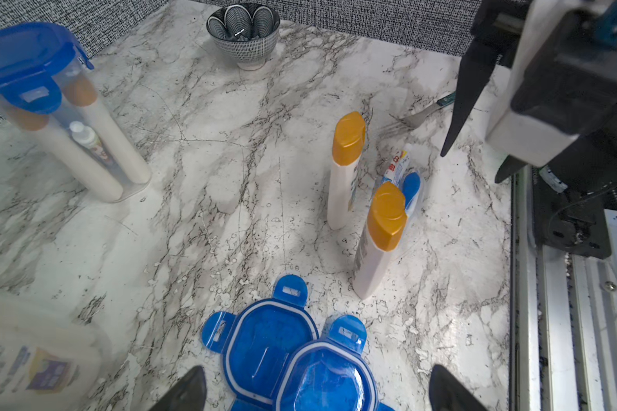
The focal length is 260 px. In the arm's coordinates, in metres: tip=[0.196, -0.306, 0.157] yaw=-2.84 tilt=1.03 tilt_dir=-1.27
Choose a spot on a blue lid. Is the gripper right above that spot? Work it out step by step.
Blue lid: pixel (9, 63)
Going straight down, the gripper lands at: (310, 391)
Error right in the image ≈ -0.224 m
Error up in the image ≈ 0.192 m
Image right, in the arm's axes = (cos(yaw), sin(yaw)) = (cos(-2.84), sin(-2.84)) = (-0.955, -0.297)
Image up, in the arm's axes = (-sin(yaw), cos(yaw)) = (0.297, -0.955)
Move = error right × image right + error up × image up = -0.224 × (-0.955, -0.297) + 0.192 × (0.297, -0.955) = (0.271, -0.117) m
Target = tip + move = (0.196, -0.306) + (0.271, -0.117) = (0.467, -0.423) m
Distance to move = √(0.271² + (-0.117)²) = 0.295 m
Lined up (within 0.02 m)? 0.295 ≥ 0.02, so no
